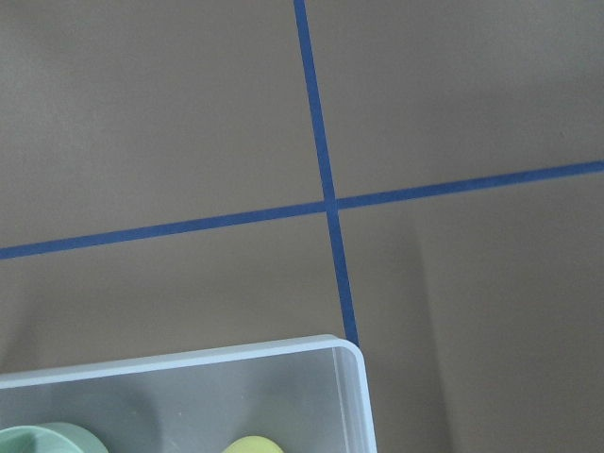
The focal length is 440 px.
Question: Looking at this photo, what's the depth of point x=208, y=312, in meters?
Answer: Depth: 0.361 meters.

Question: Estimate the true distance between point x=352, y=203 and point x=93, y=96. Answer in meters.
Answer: 0.239 meters

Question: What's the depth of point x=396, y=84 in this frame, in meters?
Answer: I'd say 0.365 meters.

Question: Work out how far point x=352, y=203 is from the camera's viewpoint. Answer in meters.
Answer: It's about 0.360 meters away.

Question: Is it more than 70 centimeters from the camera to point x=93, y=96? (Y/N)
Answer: N

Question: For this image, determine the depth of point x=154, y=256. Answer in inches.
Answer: Maybe 14.4 inches.

